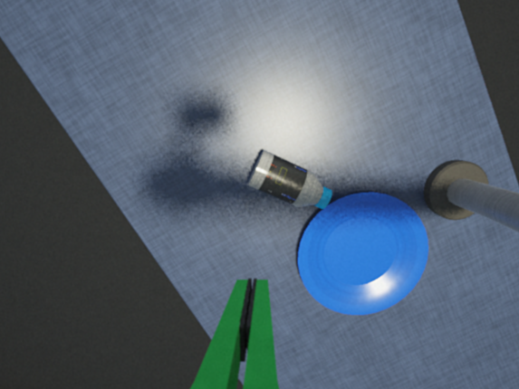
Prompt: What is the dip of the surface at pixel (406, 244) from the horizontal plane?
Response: About 22 degrees

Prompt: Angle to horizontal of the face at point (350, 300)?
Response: About 22 degrees

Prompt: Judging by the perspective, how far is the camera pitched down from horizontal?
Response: About 77 degrees

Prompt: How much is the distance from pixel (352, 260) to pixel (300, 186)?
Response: About 167 millimetres

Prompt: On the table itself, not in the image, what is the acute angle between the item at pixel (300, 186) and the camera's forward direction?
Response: About 63 degrees

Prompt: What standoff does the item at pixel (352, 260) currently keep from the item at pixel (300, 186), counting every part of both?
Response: About 5 millimetres

